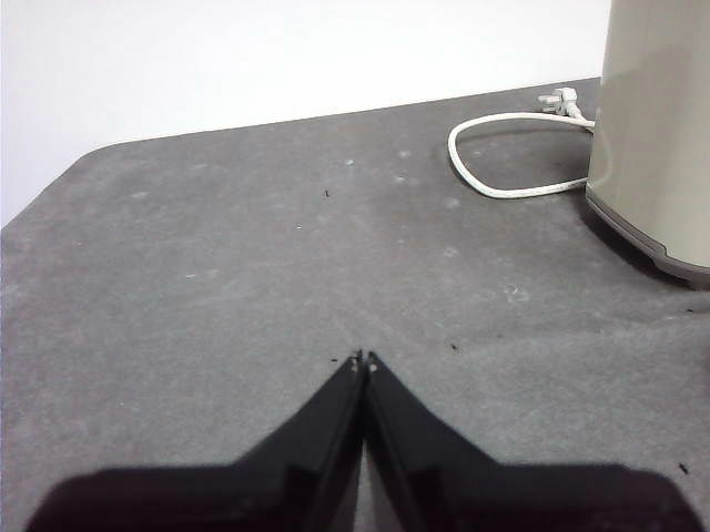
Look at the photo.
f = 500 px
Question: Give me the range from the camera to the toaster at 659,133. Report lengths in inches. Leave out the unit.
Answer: 12

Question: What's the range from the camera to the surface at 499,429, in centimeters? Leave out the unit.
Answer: 25

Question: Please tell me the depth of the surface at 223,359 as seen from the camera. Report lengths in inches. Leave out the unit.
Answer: 13

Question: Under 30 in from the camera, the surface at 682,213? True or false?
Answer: True.

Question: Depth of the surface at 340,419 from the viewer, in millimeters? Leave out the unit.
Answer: 93

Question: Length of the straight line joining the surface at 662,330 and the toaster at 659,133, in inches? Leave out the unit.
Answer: 5

